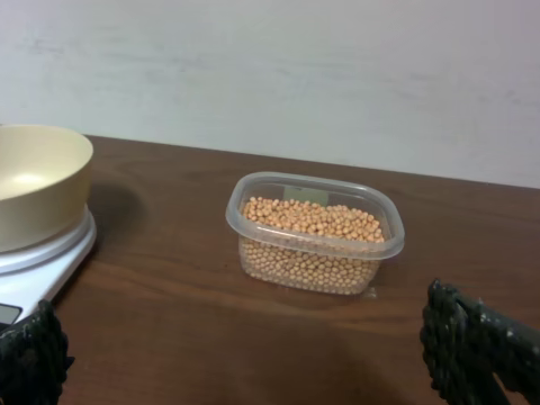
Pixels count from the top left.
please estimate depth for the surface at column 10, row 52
22.0 in.

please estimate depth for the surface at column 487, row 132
23.3 in.

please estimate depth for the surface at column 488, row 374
2.9 in.

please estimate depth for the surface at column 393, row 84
22.2 in.

